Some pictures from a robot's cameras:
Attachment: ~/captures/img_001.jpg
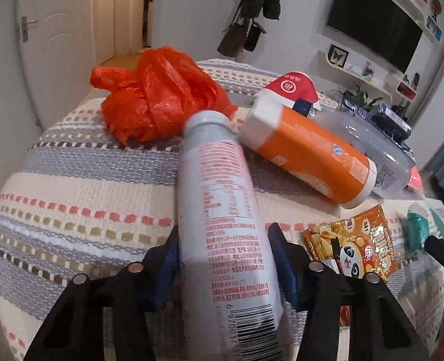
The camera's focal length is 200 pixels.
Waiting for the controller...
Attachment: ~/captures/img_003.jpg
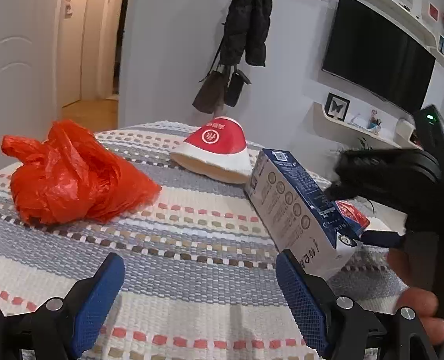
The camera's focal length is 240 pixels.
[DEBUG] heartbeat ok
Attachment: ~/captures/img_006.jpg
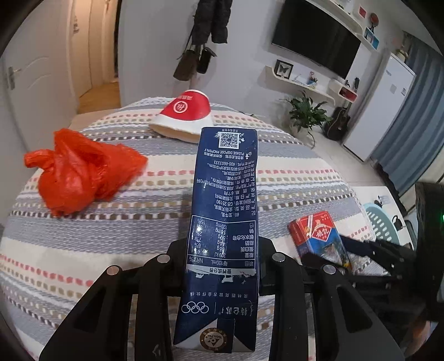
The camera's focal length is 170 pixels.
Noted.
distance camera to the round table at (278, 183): 23.0 centimeters
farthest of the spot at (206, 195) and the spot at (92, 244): the spot at (92, 244)
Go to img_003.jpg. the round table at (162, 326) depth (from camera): 13.4 centimeters
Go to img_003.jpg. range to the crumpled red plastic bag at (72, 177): 15.8 centimeters
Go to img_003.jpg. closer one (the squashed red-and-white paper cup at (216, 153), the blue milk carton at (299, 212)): the blue milk carton
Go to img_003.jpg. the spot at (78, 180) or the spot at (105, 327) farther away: the spot at (78, 180)
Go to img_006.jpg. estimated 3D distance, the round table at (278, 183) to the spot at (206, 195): 16.1 centimeters
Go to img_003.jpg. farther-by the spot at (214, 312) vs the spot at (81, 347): 9.9 centimeters
